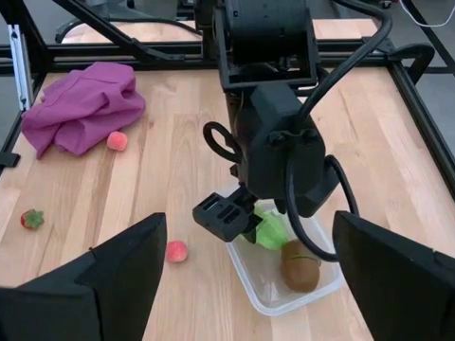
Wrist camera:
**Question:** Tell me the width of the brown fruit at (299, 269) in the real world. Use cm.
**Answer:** Around 4.4 centimetres.

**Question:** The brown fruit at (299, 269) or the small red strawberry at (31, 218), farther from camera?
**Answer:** The small red strawberry.

